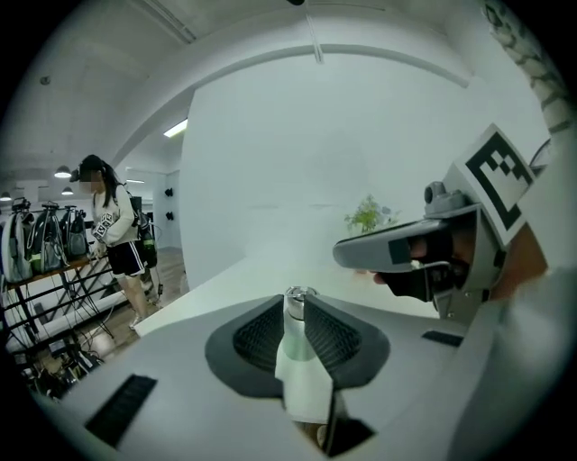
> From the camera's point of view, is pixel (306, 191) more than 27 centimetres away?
yes
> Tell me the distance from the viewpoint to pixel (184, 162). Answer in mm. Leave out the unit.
796
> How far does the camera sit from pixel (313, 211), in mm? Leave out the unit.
651
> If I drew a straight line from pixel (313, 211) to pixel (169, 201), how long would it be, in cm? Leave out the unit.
495.2
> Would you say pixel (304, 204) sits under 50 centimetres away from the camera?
no
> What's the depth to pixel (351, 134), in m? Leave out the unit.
0.565
